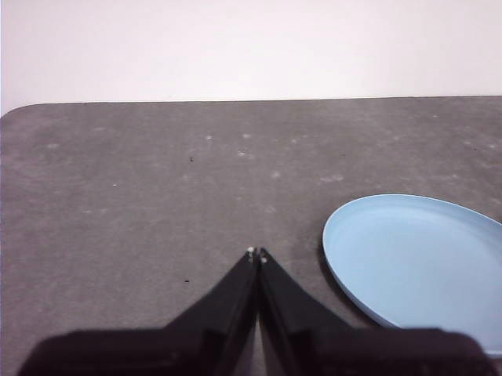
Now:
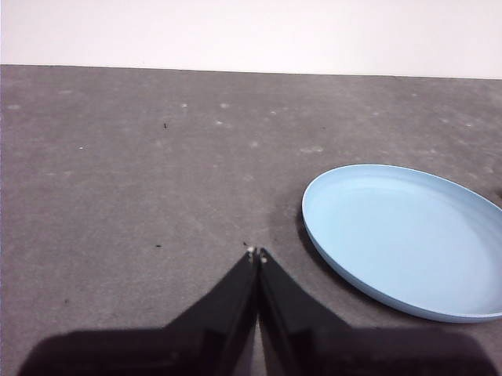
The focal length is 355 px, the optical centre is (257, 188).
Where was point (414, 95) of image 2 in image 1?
[435, 116]
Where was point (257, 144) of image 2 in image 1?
[279, 174]
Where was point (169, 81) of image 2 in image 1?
[193, 113]
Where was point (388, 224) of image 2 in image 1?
[410, 255]
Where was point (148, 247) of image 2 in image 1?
[178, 282]
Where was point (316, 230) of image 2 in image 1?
[335, 262]
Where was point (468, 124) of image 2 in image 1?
[491, 146]
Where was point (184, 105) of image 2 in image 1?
[209, 137]
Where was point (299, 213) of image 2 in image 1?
[320, 245]
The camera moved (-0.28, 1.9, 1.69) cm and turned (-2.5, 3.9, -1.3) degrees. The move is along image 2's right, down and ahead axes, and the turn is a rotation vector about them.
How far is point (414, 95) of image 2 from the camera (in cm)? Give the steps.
Match in image 1: (435, 116)
Lens distortion: small
Corrected for the turn = (435, 116) rotated by (2.5, -3.9, 1.3) degrees = (409, 106)
Parallax in y = 106 − 95 = 11 px
Pixels from centre = 106 − 188 = -82 px
Depth = (focal length × move down − pixels from centre × move ahead) ÷ parallax = (355 × 1.9 − (-82) × 1.69) ÷ 11 = (674.5 − (-138.58)) ÷ 11 = 813.08 ÷ 11 = 73.9 cm
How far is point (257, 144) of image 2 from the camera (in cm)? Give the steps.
Match in image 1: (279, 174)
Lens distortion: small
Corrected for the turn = (279, 174) rotated by (2.5, -3.9, 1.3) degrees = (255, 159)
Parallax in y = 159 − 144 = 15 px
Pixels from centre = 159 − 188 = -29 px
Depth = (focal length × move down − pixels from centre × move ahead) ÷ parallax = (355 × 1.9 − (-29) × 1.69) ÷ 15 = (674.5 − (-49.01)) ÷ 15 = 723.51 ÷ 15 = 48.2 cm
